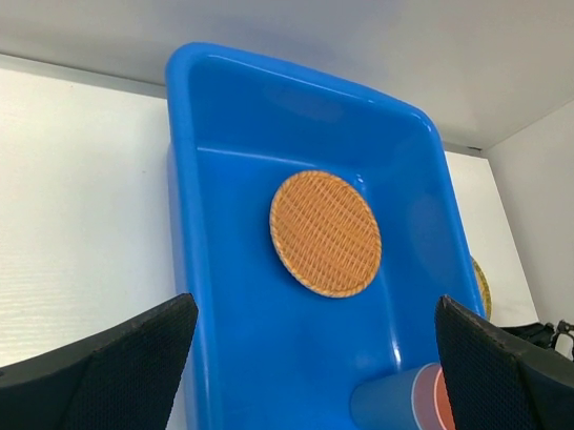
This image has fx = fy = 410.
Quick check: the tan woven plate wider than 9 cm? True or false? True.
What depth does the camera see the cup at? 45.4 cm.
